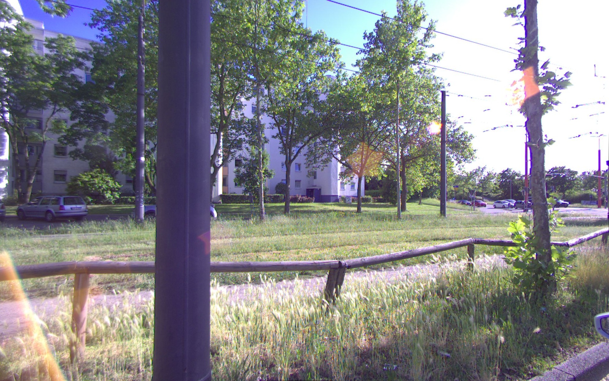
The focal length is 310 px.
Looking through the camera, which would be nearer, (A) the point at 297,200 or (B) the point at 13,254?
(B) the point at 13,254

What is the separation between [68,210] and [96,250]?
526 inches

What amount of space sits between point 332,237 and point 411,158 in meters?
29.7

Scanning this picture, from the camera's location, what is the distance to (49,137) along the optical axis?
27.8 m

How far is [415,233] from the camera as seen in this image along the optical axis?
427 inches

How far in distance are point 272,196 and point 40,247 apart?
36.8m

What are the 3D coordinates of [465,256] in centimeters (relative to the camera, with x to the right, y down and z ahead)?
(379, 145, 744)

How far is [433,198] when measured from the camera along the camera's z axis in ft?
205

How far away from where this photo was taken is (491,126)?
17545mm

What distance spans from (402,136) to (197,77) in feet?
111

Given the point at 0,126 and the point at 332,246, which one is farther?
the point at 0,126

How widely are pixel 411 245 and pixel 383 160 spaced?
32719 mm

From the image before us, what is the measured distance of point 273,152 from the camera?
165 ft

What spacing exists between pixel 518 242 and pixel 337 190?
176ft

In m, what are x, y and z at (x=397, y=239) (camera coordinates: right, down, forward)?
(2.80, 1.38, 9.58)

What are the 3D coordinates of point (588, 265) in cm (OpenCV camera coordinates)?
(473, 118, 524)

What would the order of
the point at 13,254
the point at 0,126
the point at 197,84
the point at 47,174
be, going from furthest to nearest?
the point at 47,174, the point at 0,126, the point at 13,254, the point at 197,84

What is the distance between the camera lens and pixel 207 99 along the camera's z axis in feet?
6.33

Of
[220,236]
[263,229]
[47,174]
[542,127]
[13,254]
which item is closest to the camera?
[542,127]

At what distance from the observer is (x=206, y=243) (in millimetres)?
7886

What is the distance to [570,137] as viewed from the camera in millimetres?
20440

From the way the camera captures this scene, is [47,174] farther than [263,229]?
Yes

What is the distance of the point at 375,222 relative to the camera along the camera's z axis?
48.4 feet
